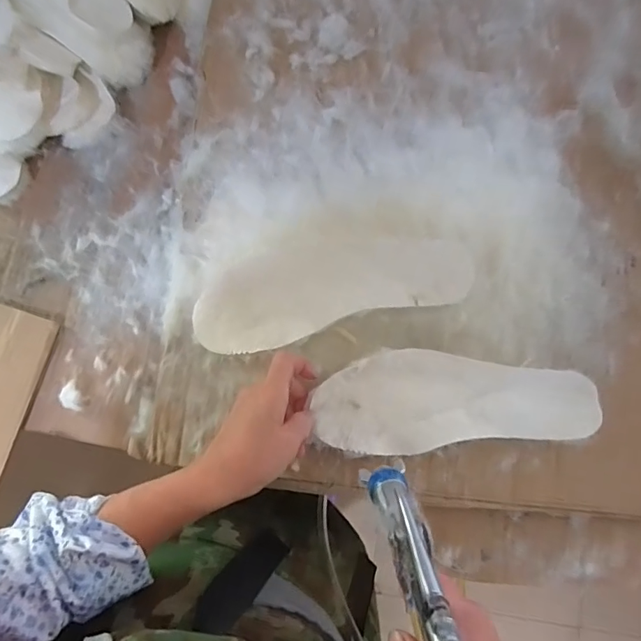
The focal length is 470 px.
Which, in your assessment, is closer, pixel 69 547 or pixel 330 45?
pixel 69 547

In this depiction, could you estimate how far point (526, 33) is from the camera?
457 mm

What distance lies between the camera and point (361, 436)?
41.7cm

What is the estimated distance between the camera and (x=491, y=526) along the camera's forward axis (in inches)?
17.62

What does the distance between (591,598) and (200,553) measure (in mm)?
1115

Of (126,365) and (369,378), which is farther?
(126,365)

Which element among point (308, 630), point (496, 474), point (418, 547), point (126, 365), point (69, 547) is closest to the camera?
point (418, 547)

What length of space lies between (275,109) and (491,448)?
373 millimetres

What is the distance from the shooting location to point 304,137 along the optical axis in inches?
17.95

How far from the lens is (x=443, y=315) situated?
43.8cm

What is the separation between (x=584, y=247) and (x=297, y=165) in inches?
11.22

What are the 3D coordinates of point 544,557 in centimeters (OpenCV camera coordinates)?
(21.1, 22.3, 44.7)

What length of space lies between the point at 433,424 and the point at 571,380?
122 millimetres

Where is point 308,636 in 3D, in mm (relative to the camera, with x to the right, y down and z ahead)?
(-9, 234, 352)

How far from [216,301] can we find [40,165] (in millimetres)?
264

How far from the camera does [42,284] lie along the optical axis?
0.49m

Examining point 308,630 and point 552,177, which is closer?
point 308,630

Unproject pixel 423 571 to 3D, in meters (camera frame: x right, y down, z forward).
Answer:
(0.052, 0.127, 0.241)

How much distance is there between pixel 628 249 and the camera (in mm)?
452

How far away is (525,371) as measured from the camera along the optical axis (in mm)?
409

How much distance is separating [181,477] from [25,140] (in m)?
0.37

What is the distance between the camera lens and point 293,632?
34.3 cm

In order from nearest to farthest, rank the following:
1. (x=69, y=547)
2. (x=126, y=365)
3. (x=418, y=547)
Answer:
(x=418, y=547)
(x=69, y=547)
(x=126, y=365)
